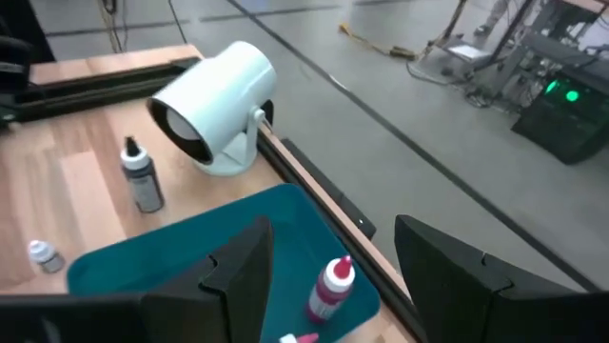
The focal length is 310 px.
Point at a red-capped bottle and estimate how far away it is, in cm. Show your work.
Pixel: (330, 292)
Endpoints: (317, 281), (348, 296)
Size in the image = sqrt((348 - 317)**2 + (296 - 281)**2) = 34 px
Real size ~ 3.3 cm
Depth = focal length * real size / size in the image = 310 * 3.3 / 34 = 30.1 cm
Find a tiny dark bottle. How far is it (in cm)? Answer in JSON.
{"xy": [138, 170], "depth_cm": 35.6}
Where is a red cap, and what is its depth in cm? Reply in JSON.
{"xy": [343, 266], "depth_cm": 28.2}
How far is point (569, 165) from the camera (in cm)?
215.1
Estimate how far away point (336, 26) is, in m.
3.389
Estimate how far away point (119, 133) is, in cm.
50.7
